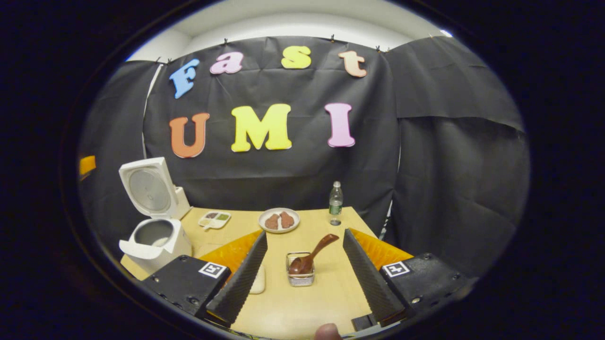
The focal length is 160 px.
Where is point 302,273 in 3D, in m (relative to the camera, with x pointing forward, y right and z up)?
(0.292, -0.002, -0.275)

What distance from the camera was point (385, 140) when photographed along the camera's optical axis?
875mm

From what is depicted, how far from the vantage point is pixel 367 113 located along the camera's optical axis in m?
0.849

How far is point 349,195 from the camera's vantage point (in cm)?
94.2

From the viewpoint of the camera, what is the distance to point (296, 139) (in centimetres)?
84.3

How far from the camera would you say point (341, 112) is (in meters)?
0.826

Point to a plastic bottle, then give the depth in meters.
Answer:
(335,203), 0.628 meters

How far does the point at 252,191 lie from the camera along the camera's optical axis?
84.7 cm

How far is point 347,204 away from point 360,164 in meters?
0.307

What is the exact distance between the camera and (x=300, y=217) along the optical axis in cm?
71.8

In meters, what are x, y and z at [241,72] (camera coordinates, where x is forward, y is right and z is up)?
(0.707, -0.396, 0.724)

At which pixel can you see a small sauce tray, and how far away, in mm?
[214,219], 639 mm

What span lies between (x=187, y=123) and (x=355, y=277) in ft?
3.871

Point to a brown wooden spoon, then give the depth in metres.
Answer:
(307,260), 0.323 metres

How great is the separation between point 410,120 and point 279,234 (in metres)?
1.038

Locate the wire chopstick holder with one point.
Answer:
[300, 276]

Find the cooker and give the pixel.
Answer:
(156,241)

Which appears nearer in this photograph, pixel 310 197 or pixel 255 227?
pixel 255 227

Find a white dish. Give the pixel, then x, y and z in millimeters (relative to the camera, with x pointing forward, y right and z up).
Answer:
[258,281], at (309, -126, -343)

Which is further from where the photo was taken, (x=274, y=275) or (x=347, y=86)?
(x=347, y=86)

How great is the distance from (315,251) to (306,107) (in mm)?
821

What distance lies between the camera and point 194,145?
29.08 inches

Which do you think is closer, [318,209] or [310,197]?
[318,209]
